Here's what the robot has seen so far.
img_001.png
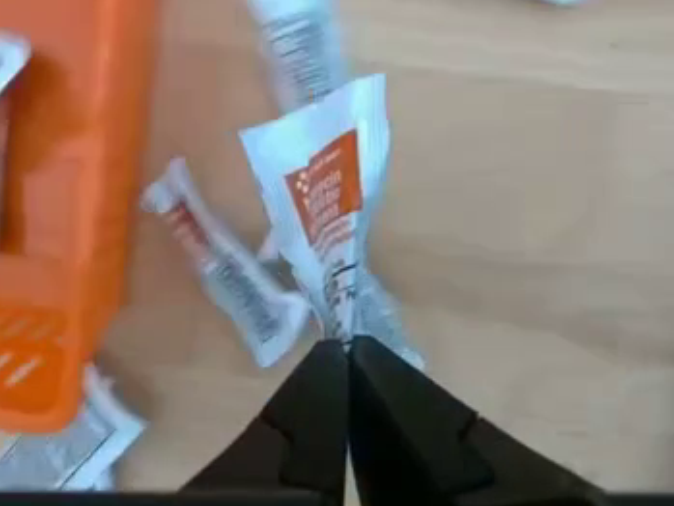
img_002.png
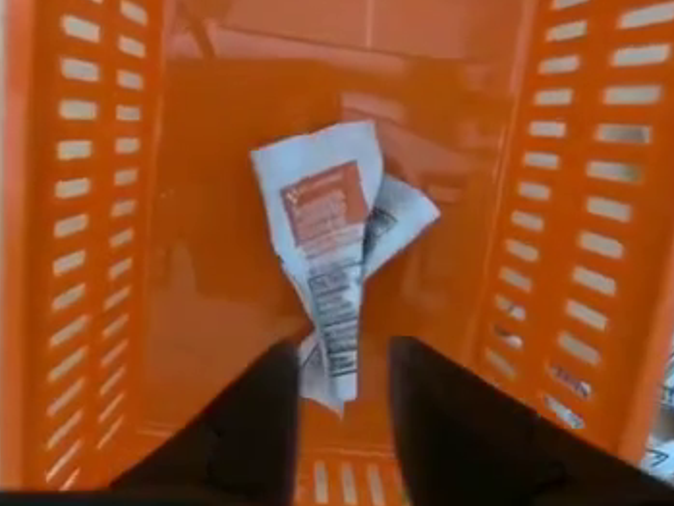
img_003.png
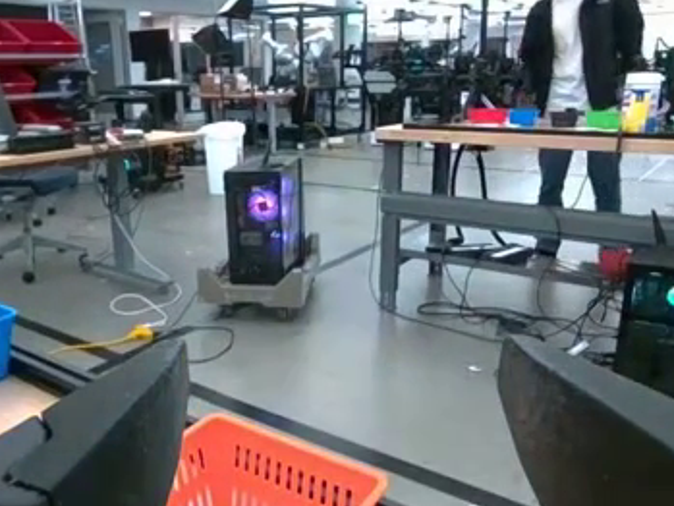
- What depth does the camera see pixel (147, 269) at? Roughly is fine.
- 345 cm.
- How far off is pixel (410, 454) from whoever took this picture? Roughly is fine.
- 188 cm.
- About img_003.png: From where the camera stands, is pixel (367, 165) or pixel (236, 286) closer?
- Pixel (236, 286).
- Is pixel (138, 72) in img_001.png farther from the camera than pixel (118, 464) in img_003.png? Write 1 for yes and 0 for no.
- 1
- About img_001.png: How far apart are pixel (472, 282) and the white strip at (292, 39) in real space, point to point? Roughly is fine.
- 8 cm.
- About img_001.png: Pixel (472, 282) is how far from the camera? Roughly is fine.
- 18 cm.
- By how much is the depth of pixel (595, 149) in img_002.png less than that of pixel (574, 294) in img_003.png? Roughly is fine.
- 291 cm.
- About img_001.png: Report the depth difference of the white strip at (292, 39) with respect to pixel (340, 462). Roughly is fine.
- 10 cm.
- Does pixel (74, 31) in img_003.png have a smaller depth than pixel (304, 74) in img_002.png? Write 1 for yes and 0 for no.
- 0
